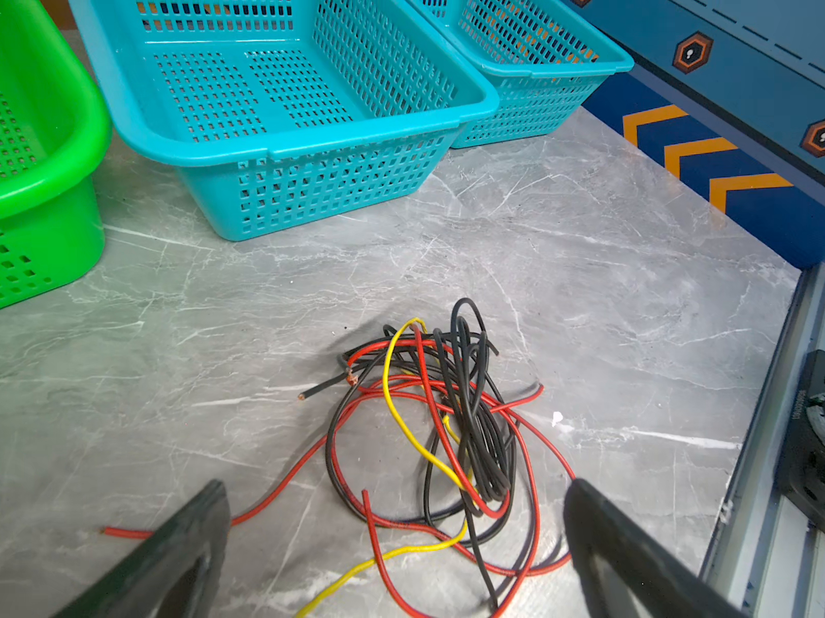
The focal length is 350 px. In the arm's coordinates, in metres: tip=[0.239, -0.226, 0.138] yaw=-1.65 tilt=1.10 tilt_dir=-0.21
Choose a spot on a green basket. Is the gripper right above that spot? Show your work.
Green basket: pixel (14, 134)
Going straight down, the gripper lands at: (346, 532)
Gap right in the image ~ -0.286 m
Gap up in the image ~ 0.247 m
Image right, in the arm's axes = (cos(yaw), sin(yaw)) = (cos(-1.65), sin(-1.65)) = (-0.079, -0.997)
Image up, in the arm's axes = (-sin(yaw), cos(yaw)) = (0.997, -0.079)
Move = gap right * image right + gap up * image up = -0.286 * (-0.079, -0.997) + 0.247 * (0.997, -0.079) = (0.269, 0.266) m
Target = tip + move = (0.239, -0.226) + (0.269, 0.266) = (0.508, 0.040) m
Length of the move = sqrt(0.269**2 + 0.266**2) = 0.378 m
Lined up (within 0.02 m)? 0.378 >= 0.02, so no
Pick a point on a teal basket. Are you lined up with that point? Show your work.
Teal basket: pixel (306, 106)
Going straight down, the gripper lands at: (346, 532)
Gap right in the image ~ -0.080 m
Gap up in the image ~ 0.375 m
Image right, in the arm's axes = (cos(yaw), sin(yaw)) = (cos(-1.65), sin(-1.65)) = (-0.079, -0.997)
Image up, in the arm's axes = (-sin(yaw), cos(yaw)) = (0.997, -0.079)
Move = gap right * image right + gap up * image up = -0.080 * (-0.079, -0.997) + 0.375 * (0.997, -0.079) = (0.380, 0.050) m
Target = tip + move = (0.239, -0.226) + (0.380, 0.050) = (0.619, -0.176) m
Length of the move = sqrt(0.380**2 + 0.050**2) = 0.383 m
Lined up (within 0.02 m)? 0.383 >= 0.02, so no
